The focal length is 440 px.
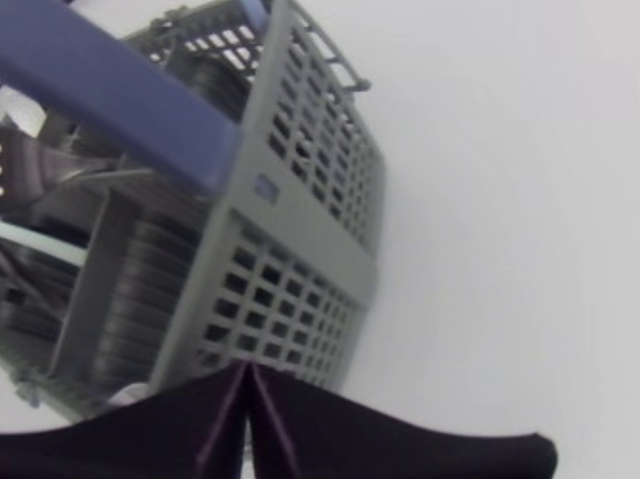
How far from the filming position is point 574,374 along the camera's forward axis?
15.0 centimetres

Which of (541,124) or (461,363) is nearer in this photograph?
(461,363)

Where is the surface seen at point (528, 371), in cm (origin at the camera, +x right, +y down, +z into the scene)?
(8.8, 5.2, 16.0)

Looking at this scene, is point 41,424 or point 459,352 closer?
point 459,352

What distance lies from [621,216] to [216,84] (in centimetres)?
19.8

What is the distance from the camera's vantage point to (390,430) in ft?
0.19

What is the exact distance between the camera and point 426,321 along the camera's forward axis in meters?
0.19

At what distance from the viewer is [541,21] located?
21.3 cm

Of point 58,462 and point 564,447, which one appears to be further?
point 564,447

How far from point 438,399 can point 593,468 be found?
0.08m

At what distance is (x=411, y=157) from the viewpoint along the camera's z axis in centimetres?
22.1

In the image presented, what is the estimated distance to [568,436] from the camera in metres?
0.14

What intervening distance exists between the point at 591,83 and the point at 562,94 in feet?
0.07

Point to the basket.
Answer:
(300, 205)

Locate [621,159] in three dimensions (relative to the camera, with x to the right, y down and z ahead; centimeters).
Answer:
(14.7, -3.9, 17.0)

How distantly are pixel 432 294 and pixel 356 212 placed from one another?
0.166ft

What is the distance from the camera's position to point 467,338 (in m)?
0.18

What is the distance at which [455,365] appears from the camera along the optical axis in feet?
0.57
